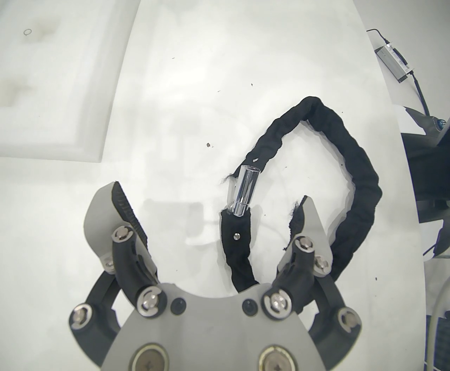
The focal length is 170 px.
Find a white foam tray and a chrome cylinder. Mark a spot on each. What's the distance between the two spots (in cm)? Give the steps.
White foam tray: pixel (60, 72), depth ≈ 16.6 cm
Chrome cylinder: pixel (247, 178), depth ≈ 15.5 cm
Difference across the image ≈ 22.9 cm
Depth difference = 16.6 - 15.5 = 1.1 cm
Distance = √(difference across the image² + depth difference²) = √(22.9² + 1.1²) = 22.9 cm
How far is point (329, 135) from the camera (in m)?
0.208
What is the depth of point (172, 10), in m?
0.234
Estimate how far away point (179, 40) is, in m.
0.225
